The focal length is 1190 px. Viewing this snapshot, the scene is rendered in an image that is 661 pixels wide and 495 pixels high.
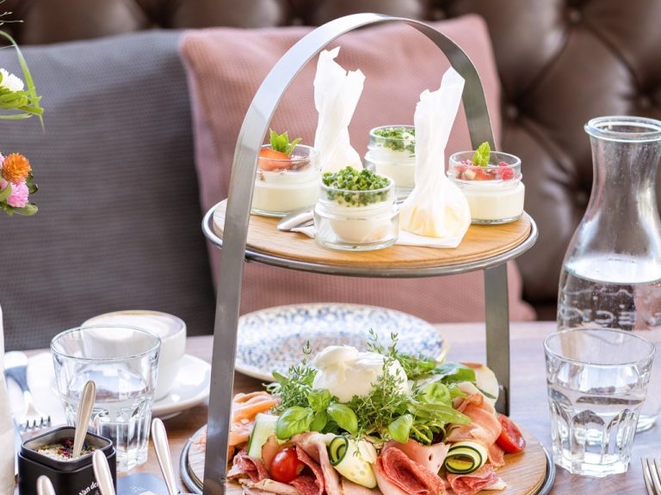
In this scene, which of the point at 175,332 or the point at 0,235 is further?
the point at 0,235

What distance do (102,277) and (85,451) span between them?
0.96 metres

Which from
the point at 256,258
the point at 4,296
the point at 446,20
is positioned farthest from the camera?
the point at 446,20

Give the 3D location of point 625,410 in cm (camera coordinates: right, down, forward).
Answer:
(33, 18, 136)

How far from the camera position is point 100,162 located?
218cm

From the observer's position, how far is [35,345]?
2094 mm

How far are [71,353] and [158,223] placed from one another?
84cm

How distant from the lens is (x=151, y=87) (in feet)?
7.32

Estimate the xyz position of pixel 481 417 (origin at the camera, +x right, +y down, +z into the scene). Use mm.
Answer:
(173, 195, 1375)

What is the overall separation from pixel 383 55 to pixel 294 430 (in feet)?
3.76

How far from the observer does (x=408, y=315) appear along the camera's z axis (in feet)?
5.82

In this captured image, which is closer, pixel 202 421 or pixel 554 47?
pixel 202 421

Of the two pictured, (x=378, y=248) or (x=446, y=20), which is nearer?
(x=378, y=248)

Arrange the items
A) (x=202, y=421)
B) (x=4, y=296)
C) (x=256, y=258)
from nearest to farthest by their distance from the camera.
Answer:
(x=256, y=258), (x=202, y=421), (x=4, y=296)

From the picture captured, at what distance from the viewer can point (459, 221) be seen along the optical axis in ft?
4.30

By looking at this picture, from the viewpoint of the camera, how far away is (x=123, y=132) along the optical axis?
2.21 meters

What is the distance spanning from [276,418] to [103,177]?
0.97 meters

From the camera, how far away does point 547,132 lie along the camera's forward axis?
2.58 meters

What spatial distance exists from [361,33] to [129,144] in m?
0.50

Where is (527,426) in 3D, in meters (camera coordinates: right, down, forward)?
(0.25, 0.23, 1.50)

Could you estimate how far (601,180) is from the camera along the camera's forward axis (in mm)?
1532

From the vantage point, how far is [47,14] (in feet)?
7.71

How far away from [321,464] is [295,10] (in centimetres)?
142
